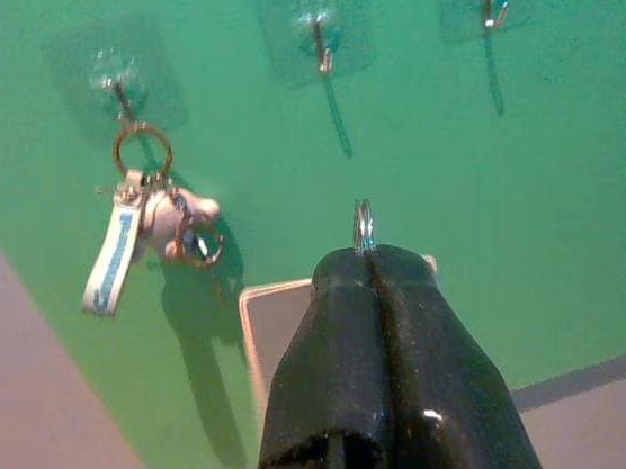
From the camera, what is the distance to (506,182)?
0.279m

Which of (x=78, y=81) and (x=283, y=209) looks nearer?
(x=78, y=81)

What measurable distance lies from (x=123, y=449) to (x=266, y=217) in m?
0.234

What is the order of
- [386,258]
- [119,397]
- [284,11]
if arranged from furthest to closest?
[119,397] > [284,11] > [386,258]

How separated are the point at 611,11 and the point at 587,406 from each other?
36.4 cm

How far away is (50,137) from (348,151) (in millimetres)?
150

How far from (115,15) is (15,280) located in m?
0.164

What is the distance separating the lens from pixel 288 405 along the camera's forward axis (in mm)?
62

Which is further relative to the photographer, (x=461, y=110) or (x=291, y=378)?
(x=461, y=110)

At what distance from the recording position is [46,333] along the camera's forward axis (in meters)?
0.297

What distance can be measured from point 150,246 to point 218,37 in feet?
0.359

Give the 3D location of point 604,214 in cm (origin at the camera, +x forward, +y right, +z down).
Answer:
(30.5, 19.8, -1.4)

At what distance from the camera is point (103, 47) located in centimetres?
21.3

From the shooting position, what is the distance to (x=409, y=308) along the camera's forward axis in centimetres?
7.1

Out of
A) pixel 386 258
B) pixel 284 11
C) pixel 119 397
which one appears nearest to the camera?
pixel 386 258

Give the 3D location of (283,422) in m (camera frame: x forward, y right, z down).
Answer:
(0.061, -0.004, 0.025)

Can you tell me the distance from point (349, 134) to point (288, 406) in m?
0.204

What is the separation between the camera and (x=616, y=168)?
0.288m

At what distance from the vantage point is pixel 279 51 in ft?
0.737

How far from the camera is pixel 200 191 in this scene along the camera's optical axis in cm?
25.2

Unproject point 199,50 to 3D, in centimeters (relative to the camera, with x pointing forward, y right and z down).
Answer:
(21.9, -5.4, -8.7)

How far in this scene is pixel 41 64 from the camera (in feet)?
0.696

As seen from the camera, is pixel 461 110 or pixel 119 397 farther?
pixel 119 397
